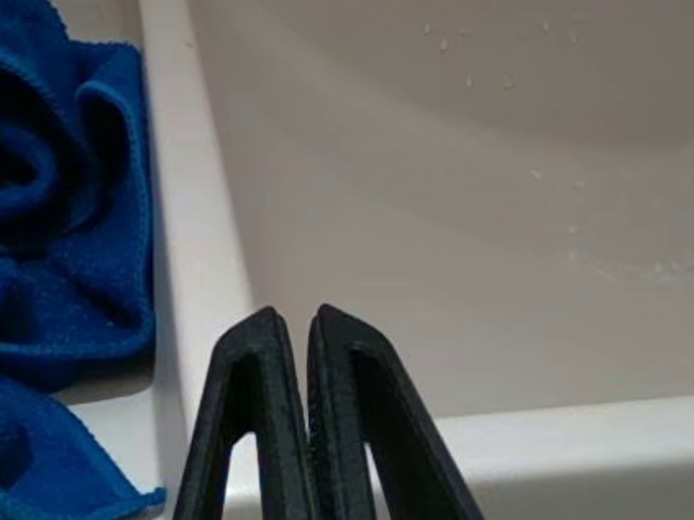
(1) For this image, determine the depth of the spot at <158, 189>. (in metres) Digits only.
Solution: 0.256
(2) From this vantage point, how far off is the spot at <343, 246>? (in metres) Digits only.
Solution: 0.383
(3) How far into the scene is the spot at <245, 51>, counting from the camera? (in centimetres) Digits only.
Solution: 46.0
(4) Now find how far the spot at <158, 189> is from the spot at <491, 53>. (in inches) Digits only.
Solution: 10.9
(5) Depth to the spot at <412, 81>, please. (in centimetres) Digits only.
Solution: 49.9
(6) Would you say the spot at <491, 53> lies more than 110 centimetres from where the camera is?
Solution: nope
